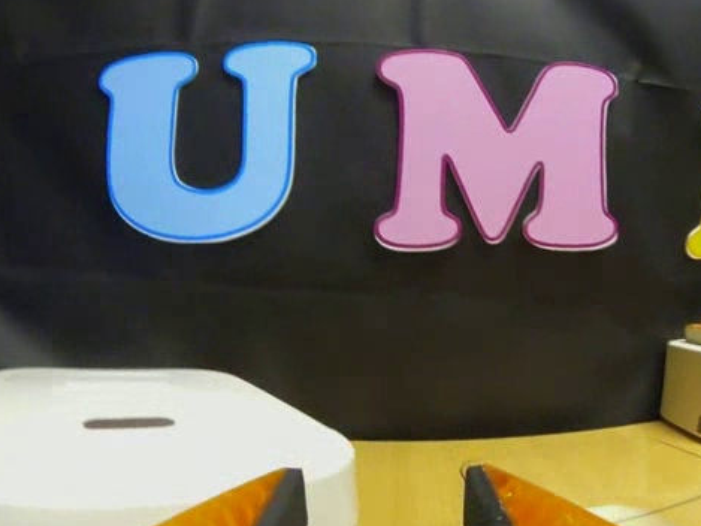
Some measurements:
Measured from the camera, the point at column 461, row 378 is sixty-seven centimetres away.
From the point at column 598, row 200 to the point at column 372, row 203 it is thirty-two centimetres.
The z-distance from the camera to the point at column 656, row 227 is sixty centimetres.
